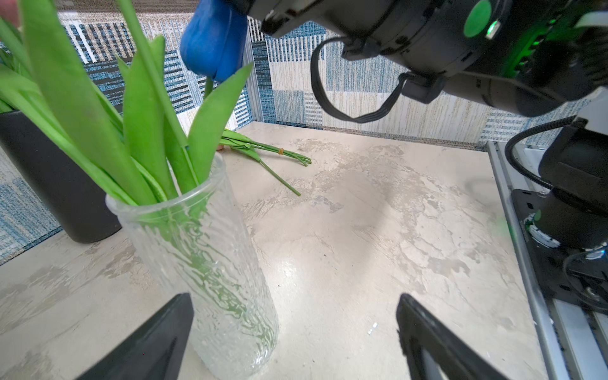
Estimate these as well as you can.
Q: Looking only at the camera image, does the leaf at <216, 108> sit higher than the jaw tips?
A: yes
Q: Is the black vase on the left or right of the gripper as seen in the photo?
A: left
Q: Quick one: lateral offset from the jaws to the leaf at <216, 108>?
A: left 4.5 centimeters
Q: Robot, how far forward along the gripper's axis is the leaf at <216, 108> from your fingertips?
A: approx. 7.7 centimeters
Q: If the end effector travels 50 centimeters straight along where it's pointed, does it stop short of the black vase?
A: no
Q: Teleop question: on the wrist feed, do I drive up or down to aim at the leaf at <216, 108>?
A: up
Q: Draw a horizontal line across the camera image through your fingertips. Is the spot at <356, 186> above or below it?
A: above
